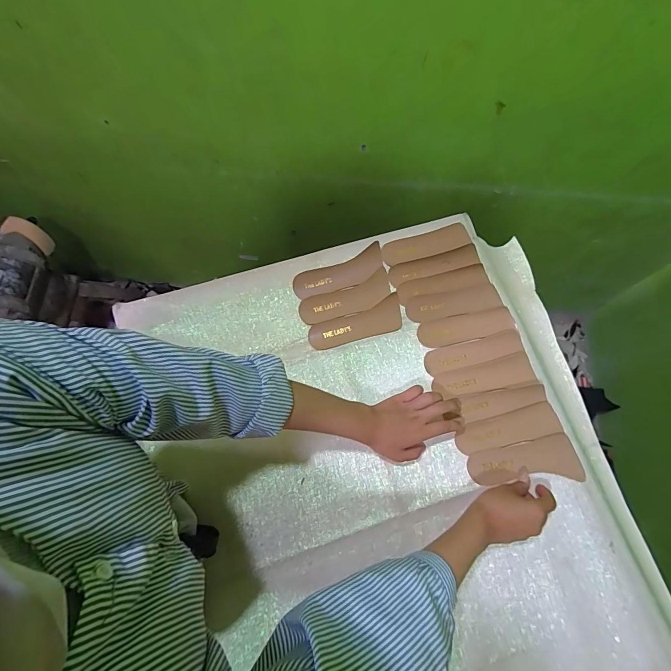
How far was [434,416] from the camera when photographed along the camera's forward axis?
0.51 metres

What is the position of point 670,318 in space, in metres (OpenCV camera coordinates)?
(0.875, -0.044, 0.985)

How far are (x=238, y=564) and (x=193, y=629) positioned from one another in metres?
0.26

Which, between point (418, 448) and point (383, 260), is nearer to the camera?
point (418, 448)

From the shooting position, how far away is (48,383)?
226mm

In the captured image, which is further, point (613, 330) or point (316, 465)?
point (613, 330)

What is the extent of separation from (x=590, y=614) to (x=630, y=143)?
0.76m

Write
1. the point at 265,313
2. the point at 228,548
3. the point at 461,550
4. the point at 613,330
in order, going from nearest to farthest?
the point at 461,550
the point at 228,548
the point at 265,313
the point at 613,330

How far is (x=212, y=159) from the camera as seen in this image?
33.17 inches

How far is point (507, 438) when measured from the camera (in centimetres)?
54.2

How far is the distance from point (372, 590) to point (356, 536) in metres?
0.18

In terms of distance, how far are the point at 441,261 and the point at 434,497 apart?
1.175 feet

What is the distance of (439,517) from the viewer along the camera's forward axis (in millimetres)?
506

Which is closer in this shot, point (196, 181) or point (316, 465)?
point (316, 465)

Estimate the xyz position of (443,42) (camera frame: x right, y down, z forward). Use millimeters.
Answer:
(160, -432, 556)

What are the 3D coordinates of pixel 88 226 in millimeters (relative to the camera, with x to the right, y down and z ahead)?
(-700, -310, 1067)

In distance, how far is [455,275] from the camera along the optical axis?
2.005ft

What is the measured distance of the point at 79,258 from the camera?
117.3cm

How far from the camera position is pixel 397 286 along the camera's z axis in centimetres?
61.3

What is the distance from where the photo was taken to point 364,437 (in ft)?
1.58

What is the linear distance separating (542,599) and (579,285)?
96.6cm

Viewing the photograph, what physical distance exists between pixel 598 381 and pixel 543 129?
898mm

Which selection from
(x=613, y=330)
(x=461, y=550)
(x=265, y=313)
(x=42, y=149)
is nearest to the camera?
(x=461, y=550)
